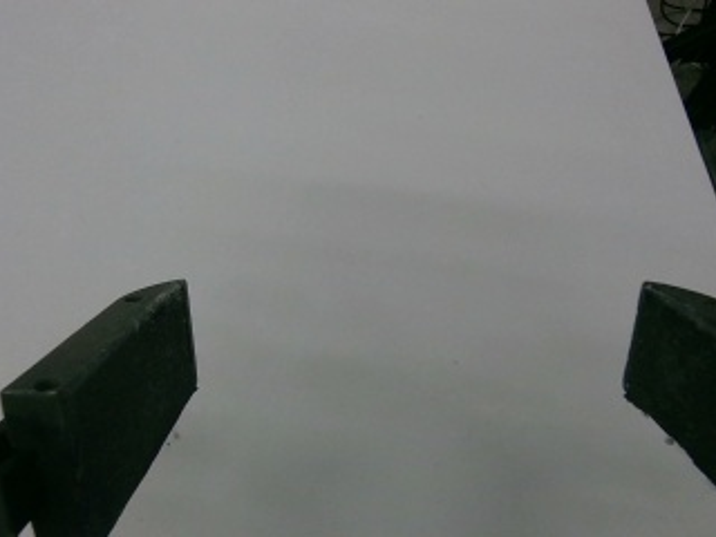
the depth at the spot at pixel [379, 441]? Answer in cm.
Close to 12.2 cm.
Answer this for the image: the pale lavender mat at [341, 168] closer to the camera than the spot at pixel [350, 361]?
no
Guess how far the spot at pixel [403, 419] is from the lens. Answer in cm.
Roughly 12.5 cm.
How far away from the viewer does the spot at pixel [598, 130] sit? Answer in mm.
194 mm.
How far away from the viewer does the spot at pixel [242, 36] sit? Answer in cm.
Somewhere near 22.4 cm.
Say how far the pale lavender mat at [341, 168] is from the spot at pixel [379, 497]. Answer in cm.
Around 11.0 cm, point to point.
